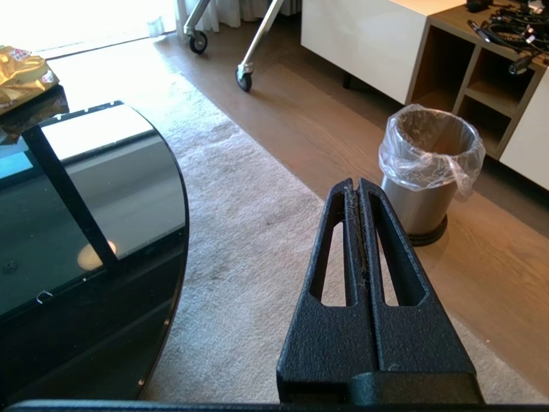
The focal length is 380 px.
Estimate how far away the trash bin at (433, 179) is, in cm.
84.0
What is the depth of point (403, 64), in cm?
126.2
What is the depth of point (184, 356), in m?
0.795
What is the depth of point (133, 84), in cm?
151.0
